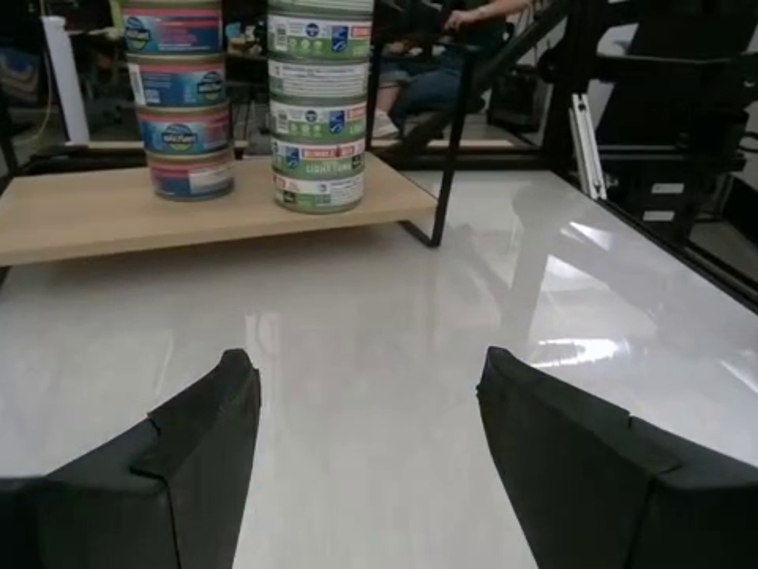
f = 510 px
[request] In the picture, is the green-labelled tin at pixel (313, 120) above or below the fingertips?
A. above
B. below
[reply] A
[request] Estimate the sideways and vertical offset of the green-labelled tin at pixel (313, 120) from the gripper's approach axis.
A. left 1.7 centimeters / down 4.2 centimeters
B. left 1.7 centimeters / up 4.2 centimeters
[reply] B
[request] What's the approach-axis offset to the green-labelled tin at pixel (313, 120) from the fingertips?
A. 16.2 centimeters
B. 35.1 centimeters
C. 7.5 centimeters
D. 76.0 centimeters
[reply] B
